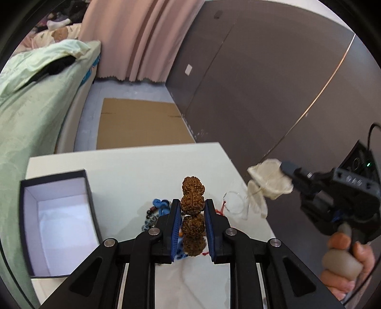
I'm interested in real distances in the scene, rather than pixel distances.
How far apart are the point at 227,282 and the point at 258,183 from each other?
0.539 feet

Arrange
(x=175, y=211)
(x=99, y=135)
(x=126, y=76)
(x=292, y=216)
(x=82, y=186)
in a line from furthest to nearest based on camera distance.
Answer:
(x=126, y=76) > (x=99, y=135) > (x=292, y=216) > (x=82, y=186) > (x=175, y=211)

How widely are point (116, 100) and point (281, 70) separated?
1193 millimetres

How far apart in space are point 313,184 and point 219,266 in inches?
7.05

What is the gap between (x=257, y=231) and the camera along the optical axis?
242 millimetres

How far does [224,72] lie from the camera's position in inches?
32.05

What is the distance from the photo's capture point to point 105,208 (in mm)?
173

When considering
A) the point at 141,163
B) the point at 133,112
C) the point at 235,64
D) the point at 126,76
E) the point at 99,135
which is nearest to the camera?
the point at 141,163

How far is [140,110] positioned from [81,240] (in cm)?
112.0

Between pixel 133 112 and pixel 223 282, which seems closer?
pixel 223 282

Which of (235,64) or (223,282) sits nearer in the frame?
(223,282)

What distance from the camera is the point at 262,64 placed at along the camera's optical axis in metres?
0.584

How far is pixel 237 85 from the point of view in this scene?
73.7 centimetres

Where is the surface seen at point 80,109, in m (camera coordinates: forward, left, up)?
(0.657, 0.639, 0.276)

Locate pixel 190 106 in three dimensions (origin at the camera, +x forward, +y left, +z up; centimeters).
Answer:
(115.7, 0.5, 39.7)

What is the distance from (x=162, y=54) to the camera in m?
1.223

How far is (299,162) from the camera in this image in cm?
47.6

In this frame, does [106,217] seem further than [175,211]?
Yes

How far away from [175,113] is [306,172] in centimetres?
121.3

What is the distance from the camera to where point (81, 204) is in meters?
0.157

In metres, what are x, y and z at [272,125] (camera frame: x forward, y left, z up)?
(0.581, -0.366, 0.135)

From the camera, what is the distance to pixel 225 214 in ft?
0.807

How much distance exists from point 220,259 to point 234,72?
906 mm
